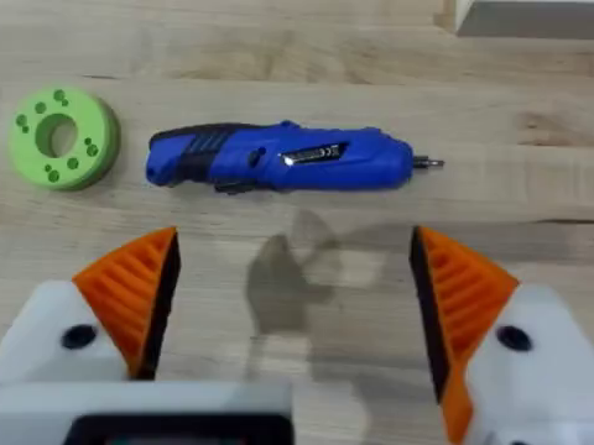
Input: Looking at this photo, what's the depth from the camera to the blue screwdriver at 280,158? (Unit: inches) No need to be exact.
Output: 13 inches
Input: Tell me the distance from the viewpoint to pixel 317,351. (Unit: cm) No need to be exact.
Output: 36 centimetres
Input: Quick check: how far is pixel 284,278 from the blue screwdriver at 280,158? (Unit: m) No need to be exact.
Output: 0.10 metres
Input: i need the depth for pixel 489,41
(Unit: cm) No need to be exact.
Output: 37 centimetres
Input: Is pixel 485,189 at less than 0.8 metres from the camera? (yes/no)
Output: yes
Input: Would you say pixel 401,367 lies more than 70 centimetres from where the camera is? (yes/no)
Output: no
